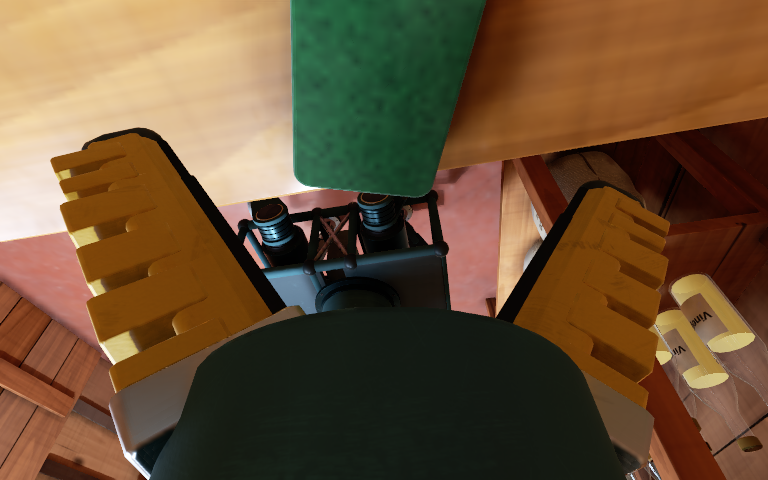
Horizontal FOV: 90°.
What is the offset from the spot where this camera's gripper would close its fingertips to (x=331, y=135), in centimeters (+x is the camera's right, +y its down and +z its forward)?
(-2.0, -3.1, 4.4)

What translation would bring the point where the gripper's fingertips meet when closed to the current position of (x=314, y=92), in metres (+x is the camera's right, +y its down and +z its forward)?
(-0.025, -0.044, 0.031)

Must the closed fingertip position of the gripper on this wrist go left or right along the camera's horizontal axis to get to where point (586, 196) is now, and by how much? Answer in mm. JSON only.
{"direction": "right", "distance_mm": 58}

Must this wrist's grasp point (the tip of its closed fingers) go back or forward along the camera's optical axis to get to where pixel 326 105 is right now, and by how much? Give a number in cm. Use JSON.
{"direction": "forward", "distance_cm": 3.5}

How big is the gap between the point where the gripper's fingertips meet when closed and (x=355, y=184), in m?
0.065

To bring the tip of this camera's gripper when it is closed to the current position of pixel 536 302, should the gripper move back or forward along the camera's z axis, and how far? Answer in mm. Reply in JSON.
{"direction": "back", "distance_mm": 42}

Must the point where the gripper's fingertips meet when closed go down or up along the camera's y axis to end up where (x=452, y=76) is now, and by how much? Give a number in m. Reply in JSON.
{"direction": "up", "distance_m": 0.049}

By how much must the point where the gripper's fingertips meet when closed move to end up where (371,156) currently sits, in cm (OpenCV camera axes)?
(-0.4, -2.4, 5.2)

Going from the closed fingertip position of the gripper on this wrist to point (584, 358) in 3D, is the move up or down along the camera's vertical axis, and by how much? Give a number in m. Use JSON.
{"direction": "down", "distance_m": 0.033}

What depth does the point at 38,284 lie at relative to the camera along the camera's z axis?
1.585m

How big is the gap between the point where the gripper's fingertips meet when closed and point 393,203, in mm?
698

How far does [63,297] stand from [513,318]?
210.9 cm

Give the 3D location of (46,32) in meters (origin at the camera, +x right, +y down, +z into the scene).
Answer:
(-0.140, -0.086, 0.161)

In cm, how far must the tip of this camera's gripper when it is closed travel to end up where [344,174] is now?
6.3

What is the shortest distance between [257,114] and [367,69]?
71mm

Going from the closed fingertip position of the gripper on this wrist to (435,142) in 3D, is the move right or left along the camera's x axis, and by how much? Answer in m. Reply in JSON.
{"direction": "right", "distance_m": 0.023}

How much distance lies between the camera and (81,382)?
1822 millimetres

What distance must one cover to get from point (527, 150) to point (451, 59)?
0.085 metres

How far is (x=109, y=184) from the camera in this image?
81 millimetres

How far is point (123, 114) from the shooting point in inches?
7.34
